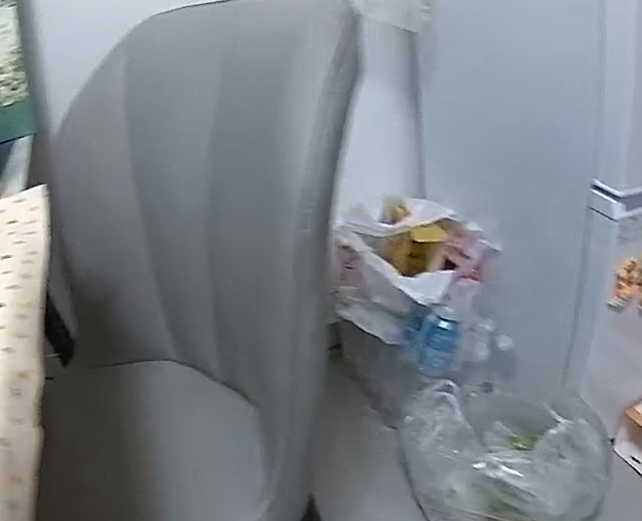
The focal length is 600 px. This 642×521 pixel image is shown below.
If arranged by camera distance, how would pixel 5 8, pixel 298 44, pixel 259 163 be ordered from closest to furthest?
1. pixel 298 44
2. pixel 259 163
3. pixel 5 8

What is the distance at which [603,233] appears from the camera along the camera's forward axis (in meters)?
0.845

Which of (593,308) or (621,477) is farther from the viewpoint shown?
(621,477)

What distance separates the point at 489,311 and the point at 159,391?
71.8 centimetres

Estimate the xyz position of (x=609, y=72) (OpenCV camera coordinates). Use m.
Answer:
(0.392, -0.285, 0.739)

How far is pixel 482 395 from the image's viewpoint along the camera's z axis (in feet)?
3.280

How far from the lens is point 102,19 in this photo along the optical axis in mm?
952

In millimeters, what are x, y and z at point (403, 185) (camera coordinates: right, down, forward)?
(180, -168, 1303)

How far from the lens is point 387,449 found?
117.5 cm

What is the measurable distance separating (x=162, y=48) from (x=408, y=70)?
63.3 cm

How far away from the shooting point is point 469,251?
1144 millimetres

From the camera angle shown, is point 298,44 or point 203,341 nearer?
point 298,44

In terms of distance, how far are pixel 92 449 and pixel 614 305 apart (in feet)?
2.676

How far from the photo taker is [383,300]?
3.545 ft

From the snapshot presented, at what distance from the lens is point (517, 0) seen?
0.850m

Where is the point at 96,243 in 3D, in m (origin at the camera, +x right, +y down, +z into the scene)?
(-0.295, -0.034, 0.758)

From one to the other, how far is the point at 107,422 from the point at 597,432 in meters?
0.701

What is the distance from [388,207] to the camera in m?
1.248

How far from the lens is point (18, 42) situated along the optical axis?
33.43 inches

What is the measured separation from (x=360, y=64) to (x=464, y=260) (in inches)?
27.66

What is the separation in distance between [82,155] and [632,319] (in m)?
0.900

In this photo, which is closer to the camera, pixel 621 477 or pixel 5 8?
pixel 5 8

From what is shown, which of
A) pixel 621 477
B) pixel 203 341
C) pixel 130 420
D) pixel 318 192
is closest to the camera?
pixel 318 192
